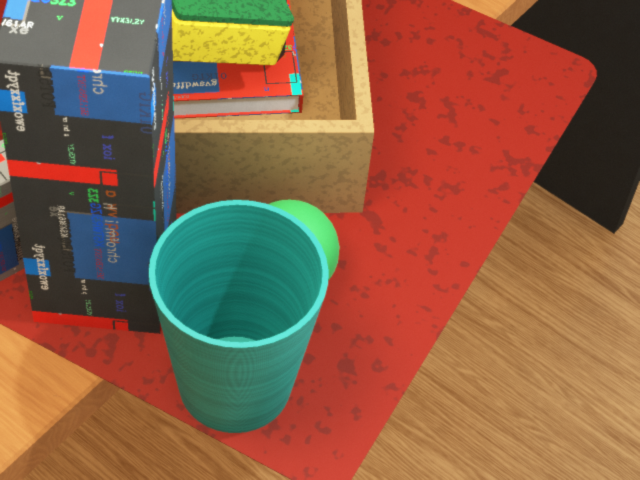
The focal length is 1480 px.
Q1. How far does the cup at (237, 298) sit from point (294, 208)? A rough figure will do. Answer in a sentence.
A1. It comes to 60 millimeters.

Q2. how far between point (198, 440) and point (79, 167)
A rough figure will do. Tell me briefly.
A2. Estimated: 847 millimeters.

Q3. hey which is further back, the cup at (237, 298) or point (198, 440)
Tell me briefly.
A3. Point (198, 440), I'd say.

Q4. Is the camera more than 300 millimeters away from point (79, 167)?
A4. Yes

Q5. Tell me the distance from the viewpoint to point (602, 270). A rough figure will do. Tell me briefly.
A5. Approximately 1692 millimeters.

